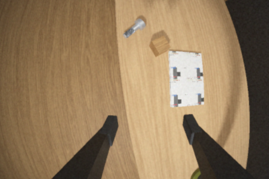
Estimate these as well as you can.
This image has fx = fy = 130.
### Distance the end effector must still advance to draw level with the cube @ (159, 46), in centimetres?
30.2 centimetres

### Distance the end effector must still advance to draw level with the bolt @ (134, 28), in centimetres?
32.5 centimetres

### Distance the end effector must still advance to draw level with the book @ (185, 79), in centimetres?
31.5 centimetres

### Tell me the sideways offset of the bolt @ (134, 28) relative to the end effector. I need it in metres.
Left 0.046 metres

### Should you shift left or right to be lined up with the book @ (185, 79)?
Right

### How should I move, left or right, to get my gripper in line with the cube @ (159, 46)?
Right

